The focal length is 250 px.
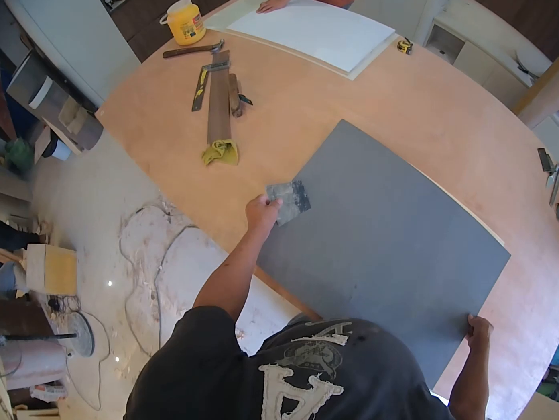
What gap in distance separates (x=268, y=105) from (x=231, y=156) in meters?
0.22

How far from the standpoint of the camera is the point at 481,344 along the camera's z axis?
0.40 metres

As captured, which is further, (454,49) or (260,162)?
(454,49)

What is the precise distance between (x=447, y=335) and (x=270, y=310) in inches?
40.98

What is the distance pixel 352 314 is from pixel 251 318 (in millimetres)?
962

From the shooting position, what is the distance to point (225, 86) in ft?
2.76

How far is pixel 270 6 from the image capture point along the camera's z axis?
0.95 metres

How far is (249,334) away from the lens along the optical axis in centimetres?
127.4

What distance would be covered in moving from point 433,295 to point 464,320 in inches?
5.89

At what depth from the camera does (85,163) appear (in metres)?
1.80

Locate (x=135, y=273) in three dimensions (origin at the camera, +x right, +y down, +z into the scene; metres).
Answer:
(-1.025, 0.425, 1.485)

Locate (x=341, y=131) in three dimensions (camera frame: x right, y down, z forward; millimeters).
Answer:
(176, -232, 681)

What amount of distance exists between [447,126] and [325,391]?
887 millimetres

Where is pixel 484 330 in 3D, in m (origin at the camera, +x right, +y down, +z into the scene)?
(0.537, 0.323, 0.424)

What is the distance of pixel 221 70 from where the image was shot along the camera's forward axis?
870 millimetres

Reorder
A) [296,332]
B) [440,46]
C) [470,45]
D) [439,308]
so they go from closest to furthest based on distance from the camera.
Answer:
[296,332], [439,308], [470,45], [440,46]

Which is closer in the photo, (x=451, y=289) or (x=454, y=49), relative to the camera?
(x=451, y=289)

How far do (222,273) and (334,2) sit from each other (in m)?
1.51

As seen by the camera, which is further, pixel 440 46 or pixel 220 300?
pixel 440 46

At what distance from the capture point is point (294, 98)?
2.582 ft

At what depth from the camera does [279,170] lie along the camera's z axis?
0.71m

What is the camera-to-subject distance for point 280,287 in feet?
1.99

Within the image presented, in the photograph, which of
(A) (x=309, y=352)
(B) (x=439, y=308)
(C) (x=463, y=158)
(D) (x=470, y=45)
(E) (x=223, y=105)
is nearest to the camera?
(A) (x=309, y=352)
